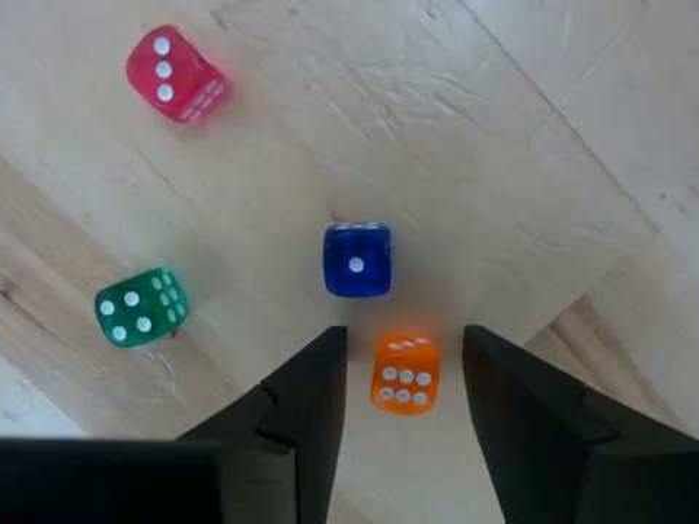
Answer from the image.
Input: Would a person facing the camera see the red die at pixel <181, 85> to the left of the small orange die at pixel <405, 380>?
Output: No.
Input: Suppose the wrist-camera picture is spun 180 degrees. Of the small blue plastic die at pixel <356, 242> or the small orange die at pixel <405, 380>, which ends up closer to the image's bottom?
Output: The small blue plastic die.
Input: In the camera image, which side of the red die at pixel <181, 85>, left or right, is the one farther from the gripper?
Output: Left.
